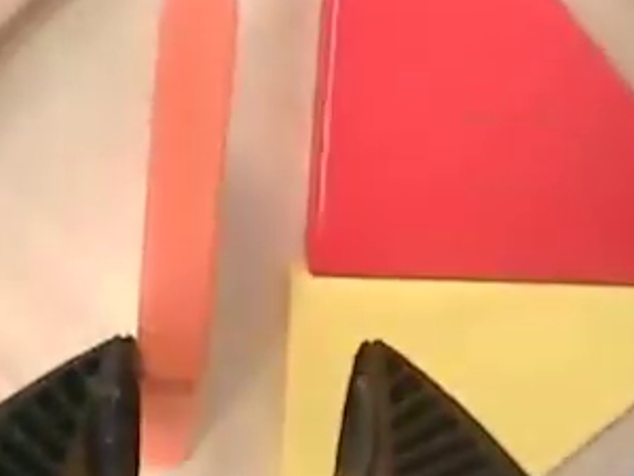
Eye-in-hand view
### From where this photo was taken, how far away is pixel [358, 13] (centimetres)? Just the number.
13

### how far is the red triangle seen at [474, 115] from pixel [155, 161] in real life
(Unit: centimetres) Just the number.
5

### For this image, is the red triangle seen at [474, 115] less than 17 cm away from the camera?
Yes.

